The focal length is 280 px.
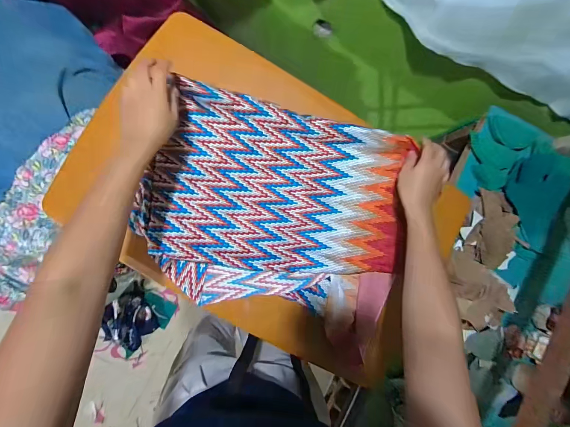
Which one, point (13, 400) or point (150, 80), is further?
point (150, 80)

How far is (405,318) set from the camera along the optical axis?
1.278 ft

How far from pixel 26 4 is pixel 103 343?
120.8 centimetres

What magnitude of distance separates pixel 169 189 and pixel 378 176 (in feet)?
1.319

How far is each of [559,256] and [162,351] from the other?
1.468 m

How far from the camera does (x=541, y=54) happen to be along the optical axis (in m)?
0.635

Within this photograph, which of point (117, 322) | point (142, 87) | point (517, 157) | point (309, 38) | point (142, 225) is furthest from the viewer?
point (117, 322)

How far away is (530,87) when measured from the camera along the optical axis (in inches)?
28.15

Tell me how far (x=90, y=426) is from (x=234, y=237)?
1.335 m

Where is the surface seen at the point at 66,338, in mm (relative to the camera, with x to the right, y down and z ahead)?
(-197, 113, 250)

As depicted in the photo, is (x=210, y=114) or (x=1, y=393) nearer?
(x=1, y=393)

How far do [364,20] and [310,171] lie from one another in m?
0.549

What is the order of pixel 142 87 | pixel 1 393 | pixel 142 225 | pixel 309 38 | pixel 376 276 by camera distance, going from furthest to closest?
pixel 309 38
pixel 376 276
pixel 142 225
pixel 142 87
pixel 1 393

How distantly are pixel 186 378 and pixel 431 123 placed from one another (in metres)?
1.095

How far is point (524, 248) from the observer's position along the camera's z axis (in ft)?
2.302

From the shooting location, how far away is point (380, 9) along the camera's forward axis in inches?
28.92

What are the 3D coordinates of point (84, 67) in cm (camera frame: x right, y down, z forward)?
(-51.0, -37.1, 70.4)

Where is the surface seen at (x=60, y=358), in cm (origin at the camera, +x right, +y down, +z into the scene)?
(-19.5, 12.6, 24.0)

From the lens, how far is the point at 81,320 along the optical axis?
266 millimetres

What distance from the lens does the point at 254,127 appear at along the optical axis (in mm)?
523

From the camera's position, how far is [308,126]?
1.705 ft

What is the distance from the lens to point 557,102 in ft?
2.311

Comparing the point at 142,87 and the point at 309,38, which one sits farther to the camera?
the point at 309,38
